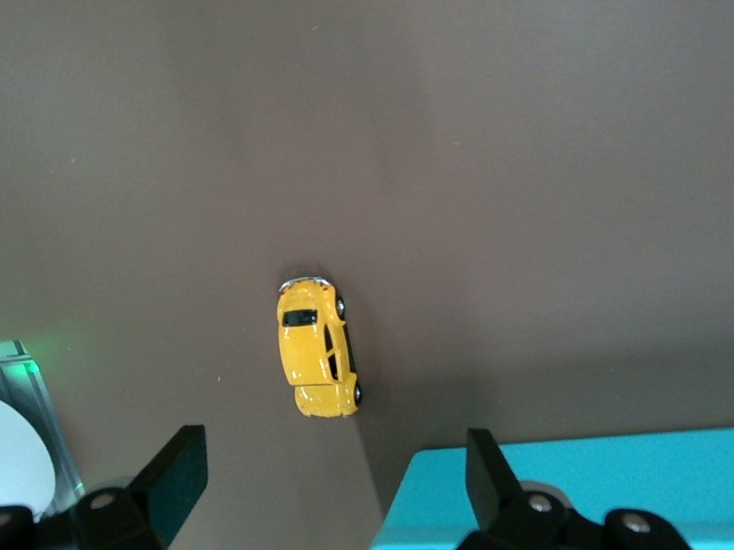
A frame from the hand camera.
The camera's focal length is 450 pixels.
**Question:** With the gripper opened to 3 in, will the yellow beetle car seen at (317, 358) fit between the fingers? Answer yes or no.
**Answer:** Yes.

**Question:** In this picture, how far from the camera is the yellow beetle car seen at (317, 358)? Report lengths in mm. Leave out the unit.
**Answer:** 300

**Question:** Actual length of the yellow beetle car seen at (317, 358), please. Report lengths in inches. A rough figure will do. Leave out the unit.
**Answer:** 4

